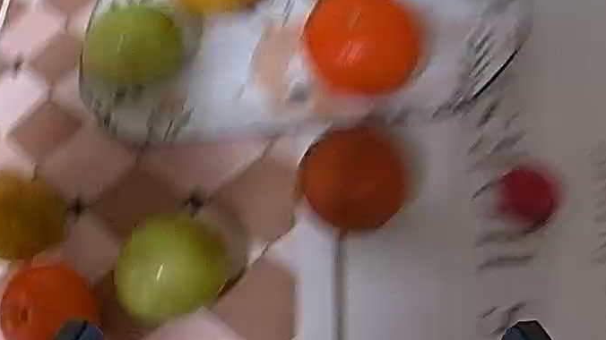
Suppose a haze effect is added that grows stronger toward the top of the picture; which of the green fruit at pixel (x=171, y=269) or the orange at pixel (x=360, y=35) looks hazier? The orange
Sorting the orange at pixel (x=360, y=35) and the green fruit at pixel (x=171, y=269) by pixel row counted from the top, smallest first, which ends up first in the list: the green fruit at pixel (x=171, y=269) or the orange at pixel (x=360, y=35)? The orange
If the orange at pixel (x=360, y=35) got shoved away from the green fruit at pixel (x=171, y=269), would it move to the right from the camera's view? Yes
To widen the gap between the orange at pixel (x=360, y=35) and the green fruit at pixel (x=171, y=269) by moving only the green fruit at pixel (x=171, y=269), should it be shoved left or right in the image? Left
